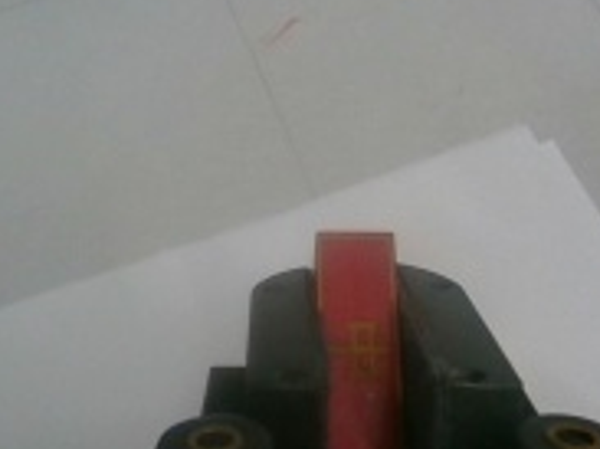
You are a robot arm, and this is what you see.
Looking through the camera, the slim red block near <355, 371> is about 9.0 centimeters away.
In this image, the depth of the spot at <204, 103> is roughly 18.8 centimeters.
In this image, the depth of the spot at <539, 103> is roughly 18.3 centimeters.
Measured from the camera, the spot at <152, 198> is 17.4 centimeters away.
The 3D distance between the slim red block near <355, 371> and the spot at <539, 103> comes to 11.7 centimeters.
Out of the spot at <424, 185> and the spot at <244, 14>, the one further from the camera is the spot at <244, 14>.
